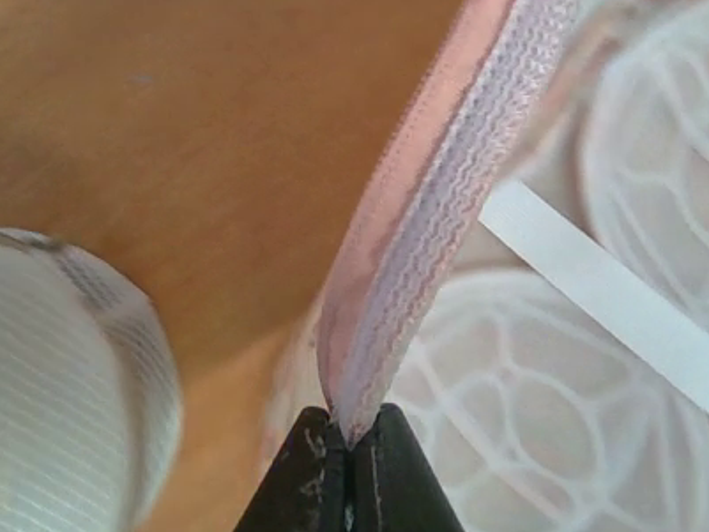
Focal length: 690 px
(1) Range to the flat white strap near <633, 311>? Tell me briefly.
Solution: 28.5 cm from the camera.
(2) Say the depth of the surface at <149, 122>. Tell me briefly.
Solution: Looks like 30.8 cm.
